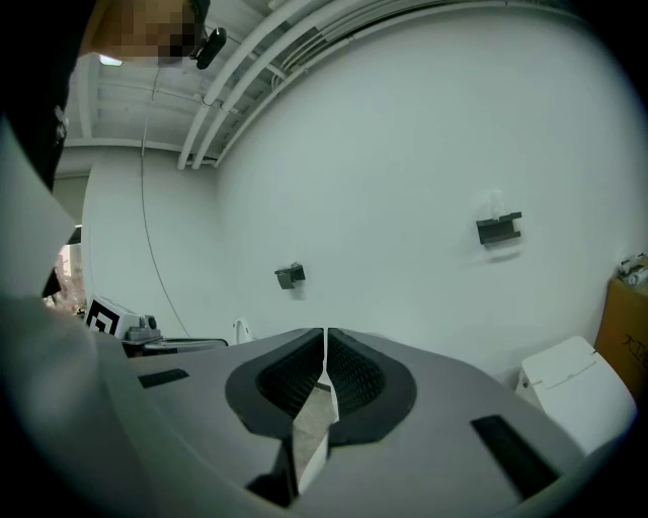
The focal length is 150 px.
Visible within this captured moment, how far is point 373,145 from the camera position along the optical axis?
25.27 inches

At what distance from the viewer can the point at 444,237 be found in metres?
0.549

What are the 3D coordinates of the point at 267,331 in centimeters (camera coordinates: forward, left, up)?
(134.4, 56.3, -73.3)

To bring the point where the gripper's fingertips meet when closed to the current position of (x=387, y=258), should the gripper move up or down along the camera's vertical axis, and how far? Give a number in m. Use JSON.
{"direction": "up", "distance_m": 0.039}

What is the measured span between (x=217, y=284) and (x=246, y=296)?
14.99 inches

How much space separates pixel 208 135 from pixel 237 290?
1.627 meters

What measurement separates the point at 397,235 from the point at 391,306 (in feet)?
1.142

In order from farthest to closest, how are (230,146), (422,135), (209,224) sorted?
(209,224), (230,146), (422,135)

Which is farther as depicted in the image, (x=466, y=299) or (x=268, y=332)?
(x=268, y=332)

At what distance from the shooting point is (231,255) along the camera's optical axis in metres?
1.519

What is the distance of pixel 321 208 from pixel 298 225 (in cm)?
19.8

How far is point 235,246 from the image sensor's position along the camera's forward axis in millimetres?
1442

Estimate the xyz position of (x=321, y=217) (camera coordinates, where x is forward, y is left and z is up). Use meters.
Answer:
(0.856, 0.027, 0.218)

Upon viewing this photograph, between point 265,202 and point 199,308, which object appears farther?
point 199,308

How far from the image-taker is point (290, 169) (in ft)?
3.056

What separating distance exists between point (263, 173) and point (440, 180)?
3.826 feet

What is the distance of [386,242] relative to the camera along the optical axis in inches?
27.10

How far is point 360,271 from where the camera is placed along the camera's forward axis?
2.548ft

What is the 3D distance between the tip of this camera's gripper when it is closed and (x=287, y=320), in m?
1.189

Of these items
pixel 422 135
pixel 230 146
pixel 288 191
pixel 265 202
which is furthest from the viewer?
pixel 230 146

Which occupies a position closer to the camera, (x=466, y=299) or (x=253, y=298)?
(x=466, y=299)

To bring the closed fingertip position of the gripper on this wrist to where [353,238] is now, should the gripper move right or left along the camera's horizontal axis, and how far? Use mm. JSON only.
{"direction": "right", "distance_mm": 147}

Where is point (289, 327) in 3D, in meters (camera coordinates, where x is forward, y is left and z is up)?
(1.158, 0.300, -0.580)

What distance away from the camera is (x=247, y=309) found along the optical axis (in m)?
1.491

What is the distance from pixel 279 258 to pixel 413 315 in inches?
35.92

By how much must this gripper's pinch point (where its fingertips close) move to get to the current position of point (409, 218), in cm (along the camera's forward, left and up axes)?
(51.2, -37.2, 21.8)

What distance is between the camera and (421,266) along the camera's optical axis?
617 mm
